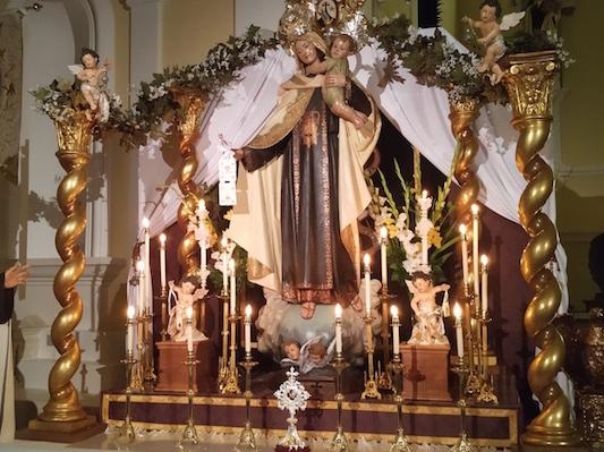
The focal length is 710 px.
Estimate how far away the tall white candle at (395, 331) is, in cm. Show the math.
Edge pixels: (394, 304), (397, 357)
Real size ≈ 25.5 cm
Size in the image = √((397 - 394)² + (357 - 304)²) = 53 px
Distance from the camera = focal length · real size / size in the image = 710 · 25.5 / 53 = 341.6 cm
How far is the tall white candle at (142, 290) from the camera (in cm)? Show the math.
Edge pixels: (141, 259), (142, 314)
Real size ≈ 31.7 cm
Size in the image = √((142 - 141)² + (314 - 259)²) = 55 px
Distance from the camera = focal length · real size / size in the image = 710 · 31.7 / 55 = 409.2 cm
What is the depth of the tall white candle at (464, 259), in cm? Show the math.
Edge pixels: (462, 223), (467, 296)
Real size ≈ 38.7 cm
Size in the image = √((467 - 462)² + (296 - 223)²) = 73 px
Distance from the camera = focal length · real size / size in the image = 710 · 38.7 / 73 = 376.4 cm
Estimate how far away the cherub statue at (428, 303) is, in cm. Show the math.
Edge pixels: (422, 271), (422, 344)
Real size ≈ 37.6 cm
Size in the image = 344 - 271 = 73 px
Distance from the camera = focal length · real size / size in the image = 710 · 37.6 / 73 = 365.7 cm
